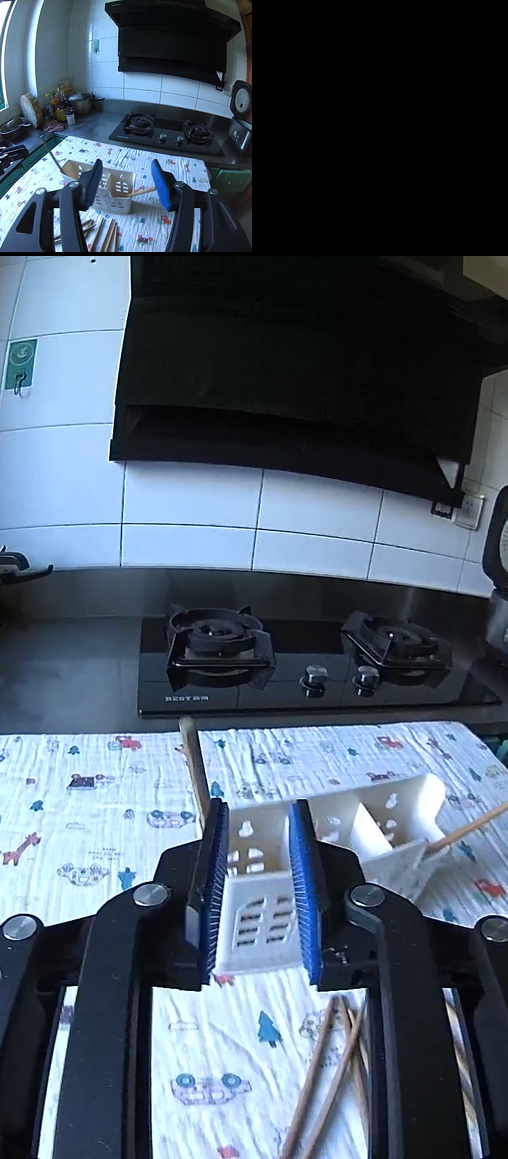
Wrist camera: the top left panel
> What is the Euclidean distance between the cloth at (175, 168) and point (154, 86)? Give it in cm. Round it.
72 centimeters
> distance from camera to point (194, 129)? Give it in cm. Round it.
71 centimeters
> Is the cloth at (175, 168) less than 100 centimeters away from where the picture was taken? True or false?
True
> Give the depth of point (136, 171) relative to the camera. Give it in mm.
458 millimeters
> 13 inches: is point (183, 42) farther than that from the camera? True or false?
True
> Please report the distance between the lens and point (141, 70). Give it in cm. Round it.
88 centimeters
